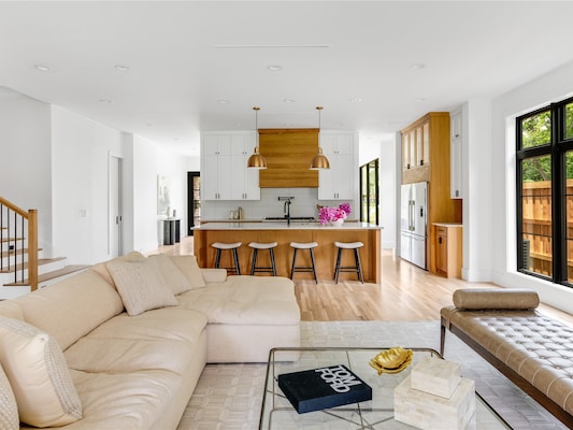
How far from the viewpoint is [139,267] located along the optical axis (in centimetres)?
304

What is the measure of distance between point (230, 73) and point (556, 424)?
4459 millimetres

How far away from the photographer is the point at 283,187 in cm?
857

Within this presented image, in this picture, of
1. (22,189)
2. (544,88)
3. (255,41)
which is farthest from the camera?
(22,189)

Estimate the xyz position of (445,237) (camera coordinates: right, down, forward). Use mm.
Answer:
(2606, 361, 6640)

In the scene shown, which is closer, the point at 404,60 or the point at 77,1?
the point at 77,1

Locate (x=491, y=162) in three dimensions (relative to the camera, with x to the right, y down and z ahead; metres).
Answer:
(3.12, -0.79, 6.17)

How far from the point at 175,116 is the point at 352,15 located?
4618 millimetres

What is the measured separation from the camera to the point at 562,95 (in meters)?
4.66

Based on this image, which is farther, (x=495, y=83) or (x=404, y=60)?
(x=495, y=83)

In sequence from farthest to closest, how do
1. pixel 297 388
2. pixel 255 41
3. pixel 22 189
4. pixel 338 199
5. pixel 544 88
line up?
pixel 338 199
pixel 22 189
pixel 544 88
pixel 255 41
pixel 297 388

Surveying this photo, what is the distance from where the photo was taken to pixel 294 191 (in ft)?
29.2

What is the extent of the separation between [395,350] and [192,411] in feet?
4.12

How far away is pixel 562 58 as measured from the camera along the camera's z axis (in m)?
4.39

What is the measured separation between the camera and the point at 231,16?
343cm

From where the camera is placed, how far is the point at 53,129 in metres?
6.32

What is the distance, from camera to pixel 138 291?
9.42 ft

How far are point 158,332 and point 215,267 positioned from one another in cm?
379

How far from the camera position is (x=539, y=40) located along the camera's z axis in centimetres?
391

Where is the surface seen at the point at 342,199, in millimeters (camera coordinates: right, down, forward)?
(1197, -334, 8681)

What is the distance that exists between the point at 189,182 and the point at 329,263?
340 inches

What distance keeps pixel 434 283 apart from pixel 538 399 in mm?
4314

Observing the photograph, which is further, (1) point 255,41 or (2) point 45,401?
(1) point 255,41
